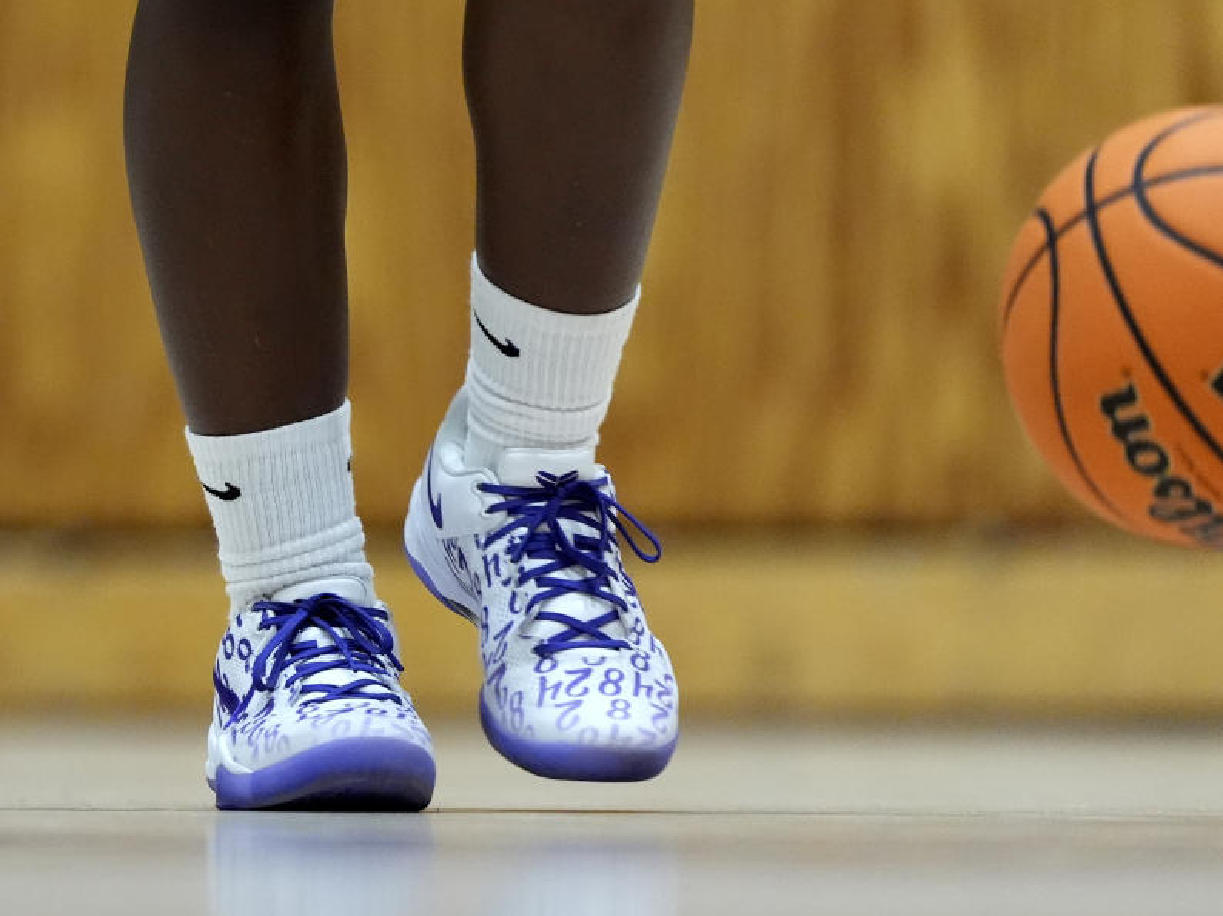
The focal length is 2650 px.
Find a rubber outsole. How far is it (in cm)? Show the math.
Position in the image: (335, 779)
Edge pixels: (211, 788), (435, 770)
Size in the image = √((435 − 211)² + (788 − 770)²) = 225 px
Physical size ≈ 10.8 cm
Distance from the camera = focal length × physical size / size in the image = 2650 × 10.8 / 225 = 127.2 cm
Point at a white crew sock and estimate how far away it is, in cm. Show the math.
Position in the image: (536, 373)
Edge pixels: (465, 459), (638, 291)
Size in the image = √((638 − 465)² + (459 − 291)²) = 241 px
Physical size ≈ 12.6 cm
Distance from the camera = focal length × physical size / size in the image = 2650 × 12.6 / 241 = 138.5 cm
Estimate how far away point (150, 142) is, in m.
1.327
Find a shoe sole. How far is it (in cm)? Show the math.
Position in the image: (539, 750)
Edge pixels: (401, 541), (607, 781)
Size in the image = √((607 − 401)² + (781 − 541)²) = 316 px
Physical size ≈ 15.5 cm
Distance from the camera = focal length × physical size / size in the image = 2650 × 15.5 / 316 = 130.0 cm
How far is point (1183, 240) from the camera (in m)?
1.467
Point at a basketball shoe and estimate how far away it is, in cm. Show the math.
Position in the image: (547, 605)
Edge pixels: (452, 405), (627, 778)
Size in the image = √((627 − 452)² + (778 − 405)²) = 412 px
Physical size ≈ 21.2 cm
Distance from the camera = focal length × physical size / size in the image = 2650 × 21.2 / 412 = 136.4 cm
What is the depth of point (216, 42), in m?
1.308
